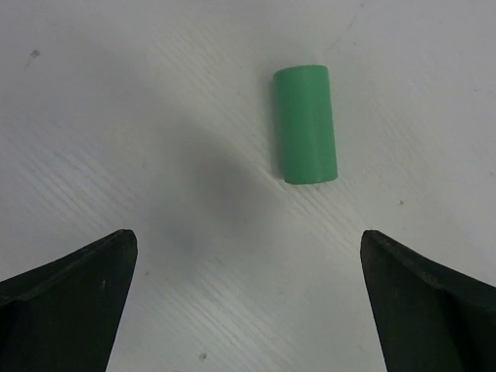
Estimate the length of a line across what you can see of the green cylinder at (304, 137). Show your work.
True span ~ 6.0 cm
Edge pixels: (298, 66), (309, 184)
Span in pixels = sqrt((309 - 298)**2 + (184 - 66)**2) = 119 px
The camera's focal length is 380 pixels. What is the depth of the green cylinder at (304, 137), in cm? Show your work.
Distance = focal length * true span / span in pixels = 380 * 6.0 / 119 = 19.2 cm
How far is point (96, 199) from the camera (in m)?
0.20
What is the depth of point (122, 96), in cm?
19.9
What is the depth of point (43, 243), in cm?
20.1
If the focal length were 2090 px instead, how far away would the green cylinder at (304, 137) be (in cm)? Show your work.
Distance = focal length * true span / span in pixels = 2090 * 6.0 / 119 = 105.4 cm
